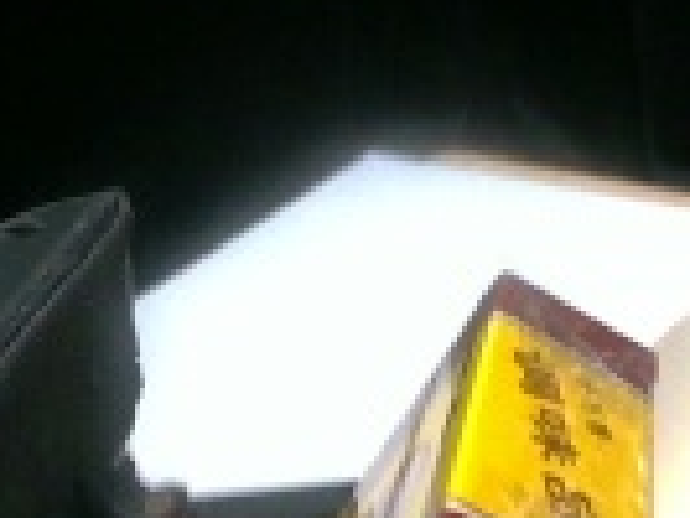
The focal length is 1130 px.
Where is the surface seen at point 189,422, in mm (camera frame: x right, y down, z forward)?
(-74, 78, 548)

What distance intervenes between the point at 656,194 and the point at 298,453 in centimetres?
26.7

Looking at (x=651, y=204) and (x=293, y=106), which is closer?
(x=651, y=204)

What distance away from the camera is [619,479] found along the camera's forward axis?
0.12m

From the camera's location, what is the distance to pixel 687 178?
5.786ft

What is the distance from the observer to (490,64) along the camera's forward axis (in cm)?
168.8

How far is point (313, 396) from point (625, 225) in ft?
0.66

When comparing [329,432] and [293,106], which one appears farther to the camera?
[293,106]

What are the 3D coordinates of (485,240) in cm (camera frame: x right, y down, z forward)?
(7.9, -1.1, 63.4)

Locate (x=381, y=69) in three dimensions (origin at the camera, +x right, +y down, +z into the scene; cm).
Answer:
(5.6, -28.6, 168.8)

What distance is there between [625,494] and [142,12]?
134.8 centimetres

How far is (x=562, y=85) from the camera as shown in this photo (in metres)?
1.74

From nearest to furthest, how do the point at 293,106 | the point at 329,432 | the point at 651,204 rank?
the point at 329,432 < the point at 651,204 < the point at 293,106

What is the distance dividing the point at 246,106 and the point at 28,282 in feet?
4.83

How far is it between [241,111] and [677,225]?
1.01 metres

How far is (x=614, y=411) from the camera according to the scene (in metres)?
0.13

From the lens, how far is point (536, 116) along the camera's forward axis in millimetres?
1762

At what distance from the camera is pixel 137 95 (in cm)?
141.6

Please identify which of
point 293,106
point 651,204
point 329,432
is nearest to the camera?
point 329,432

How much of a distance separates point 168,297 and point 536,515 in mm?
571

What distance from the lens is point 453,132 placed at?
1.72 meters

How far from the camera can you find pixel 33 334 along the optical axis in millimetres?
80
